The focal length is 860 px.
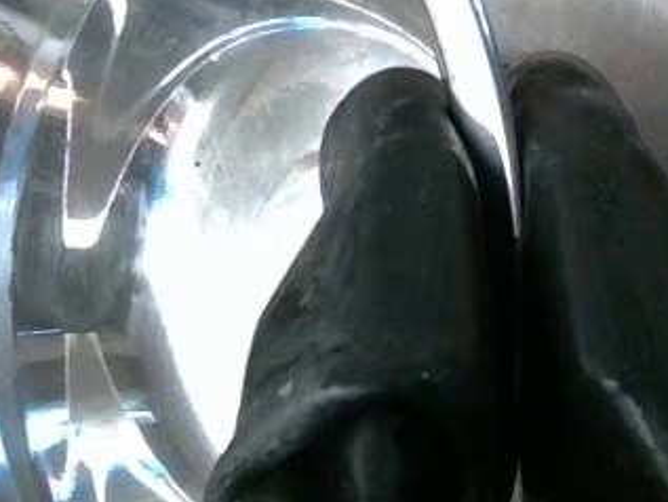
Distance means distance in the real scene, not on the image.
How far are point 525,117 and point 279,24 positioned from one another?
8.3cm

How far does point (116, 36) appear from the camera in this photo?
0.550 feet

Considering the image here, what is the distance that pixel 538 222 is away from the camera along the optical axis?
6.7 centimetres

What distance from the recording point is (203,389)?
174mm

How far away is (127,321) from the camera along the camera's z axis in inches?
7.22

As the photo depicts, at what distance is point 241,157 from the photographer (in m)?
0.165

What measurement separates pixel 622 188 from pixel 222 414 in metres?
0.119

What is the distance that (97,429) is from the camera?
0.179 m

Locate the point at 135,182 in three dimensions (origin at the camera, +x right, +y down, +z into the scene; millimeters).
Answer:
(-40, -14, 182)

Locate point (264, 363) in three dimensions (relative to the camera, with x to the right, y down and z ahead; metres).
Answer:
(-0.005, 0.008, 0.064)

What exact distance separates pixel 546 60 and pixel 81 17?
0.102 m

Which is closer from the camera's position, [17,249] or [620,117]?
[620,117]

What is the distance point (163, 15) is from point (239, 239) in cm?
4.4

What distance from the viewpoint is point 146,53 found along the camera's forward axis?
169 millimetres

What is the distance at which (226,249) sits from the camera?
0.170 m

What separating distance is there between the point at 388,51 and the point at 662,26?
4.4cm

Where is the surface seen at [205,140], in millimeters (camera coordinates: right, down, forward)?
(-25, -22, 171)

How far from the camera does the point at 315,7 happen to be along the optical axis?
14.6 centimetres

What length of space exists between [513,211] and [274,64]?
92 mm

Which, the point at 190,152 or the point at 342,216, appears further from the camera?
the point at 190,152
